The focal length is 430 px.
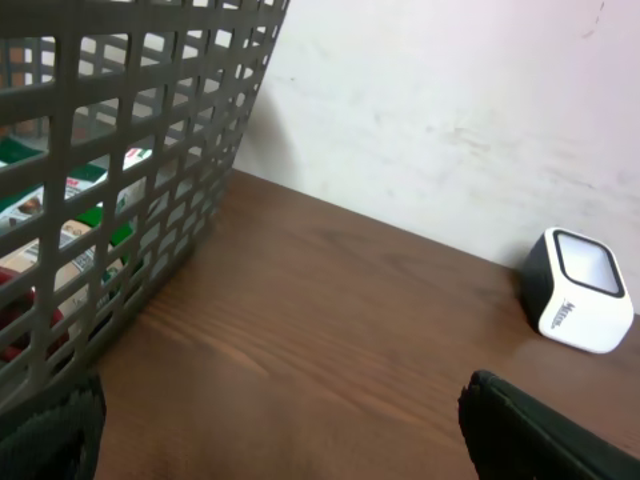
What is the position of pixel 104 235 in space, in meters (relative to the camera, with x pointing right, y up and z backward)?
(-0.105, 0.002, -0.202)

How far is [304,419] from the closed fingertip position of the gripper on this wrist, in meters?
0.226

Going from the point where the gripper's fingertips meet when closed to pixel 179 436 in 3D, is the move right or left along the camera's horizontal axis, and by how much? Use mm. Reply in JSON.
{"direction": "left", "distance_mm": 77}

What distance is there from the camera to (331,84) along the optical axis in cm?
57.0

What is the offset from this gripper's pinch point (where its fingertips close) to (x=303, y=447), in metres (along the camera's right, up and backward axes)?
(-0.002, -0.101, -0.187)

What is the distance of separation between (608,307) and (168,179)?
46.4 cm

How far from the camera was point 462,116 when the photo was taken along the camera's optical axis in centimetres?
56.2

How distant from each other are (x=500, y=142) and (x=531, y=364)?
27.6 centimetres

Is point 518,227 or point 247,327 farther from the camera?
point 518,227

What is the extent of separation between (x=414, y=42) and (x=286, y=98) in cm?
17.5

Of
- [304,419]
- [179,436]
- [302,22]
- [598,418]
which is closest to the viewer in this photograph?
[179,436]

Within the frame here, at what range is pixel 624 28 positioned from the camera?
49.8 cm

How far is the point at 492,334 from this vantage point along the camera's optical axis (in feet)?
1.553

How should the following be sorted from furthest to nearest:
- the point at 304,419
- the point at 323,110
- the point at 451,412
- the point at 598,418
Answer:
the point at 323,110 → the point at 598,418 → the point at 451,412 → the point at 304,419

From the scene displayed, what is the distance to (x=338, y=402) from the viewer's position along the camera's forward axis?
32.4 centimetres

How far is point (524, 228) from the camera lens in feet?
2.011

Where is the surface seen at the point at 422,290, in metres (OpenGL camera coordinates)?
(0.115, -0.057, -0.506)

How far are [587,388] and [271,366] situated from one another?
32.1 cm

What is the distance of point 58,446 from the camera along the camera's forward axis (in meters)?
0.074

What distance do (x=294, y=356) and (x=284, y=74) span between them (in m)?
0.388

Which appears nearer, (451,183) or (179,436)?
(179,436)

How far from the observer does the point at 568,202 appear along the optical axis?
58.8 cm

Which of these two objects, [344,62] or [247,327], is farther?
[344,62]

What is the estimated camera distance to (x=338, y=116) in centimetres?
58.7

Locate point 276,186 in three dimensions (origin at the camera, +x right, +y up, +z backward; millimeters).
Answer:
(-65, 79, -634)

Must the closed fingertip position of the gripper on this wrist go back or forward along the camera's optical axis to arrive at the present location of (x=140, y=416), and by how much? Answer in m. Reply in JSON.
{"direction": "forward", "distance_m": 0.165}

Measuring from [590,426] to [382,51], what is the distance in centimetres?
45.1
